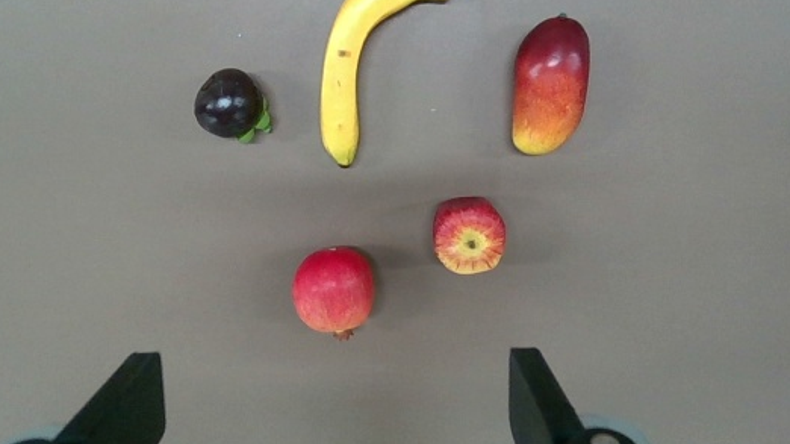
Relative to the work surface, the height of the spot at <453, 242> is 6 centimeters.
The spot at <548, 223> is 0 centimeters above the work surface.
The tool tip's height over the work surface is 40 centimeters.
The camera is 55 centimeters above the work surface.
